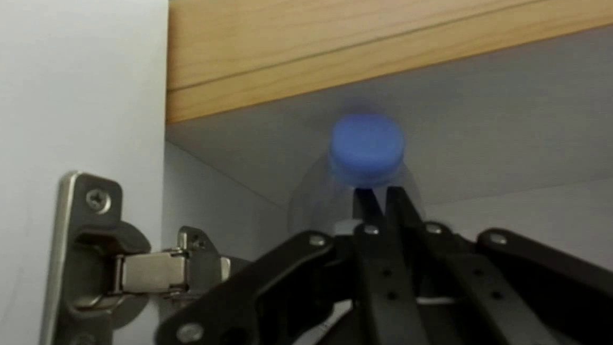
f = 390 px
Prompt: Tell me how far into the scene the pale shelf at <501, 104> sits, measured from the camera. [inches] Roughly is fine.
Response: 7 in

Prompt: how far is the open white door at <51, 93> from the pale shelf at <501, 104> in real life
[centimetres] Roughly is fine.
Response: 19 cm

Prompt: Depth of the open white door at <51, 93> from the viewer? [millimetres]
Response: 123 mm

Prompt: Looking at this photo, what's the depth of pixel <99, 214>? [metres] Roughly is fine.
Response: 0.13 m

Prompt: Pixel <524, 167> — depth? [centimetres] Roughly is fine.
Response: 30 cm

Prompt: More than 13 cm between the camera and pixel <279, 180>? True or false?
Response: true

